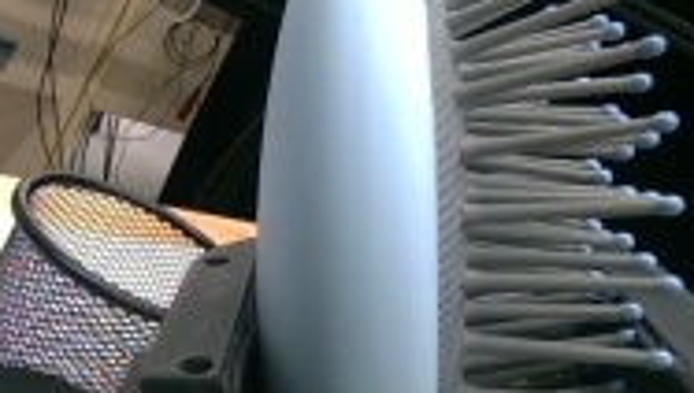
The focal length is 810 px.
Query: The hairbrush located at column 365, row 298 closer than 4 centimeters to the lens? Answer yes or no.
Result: no
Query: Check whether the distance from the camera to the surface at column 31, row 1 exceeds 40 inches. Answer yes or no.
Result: yes
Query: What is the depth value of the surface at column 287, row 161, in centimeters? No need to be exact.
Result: 8 centimeters
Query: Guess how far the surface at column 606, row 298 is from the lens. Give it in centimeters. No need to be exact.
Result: 9 centimeters
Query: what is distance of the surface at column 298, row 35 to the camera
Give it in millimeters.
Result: 87 millimeters
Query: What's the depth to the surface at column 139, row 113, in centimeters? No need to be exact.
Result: 179 centimeters
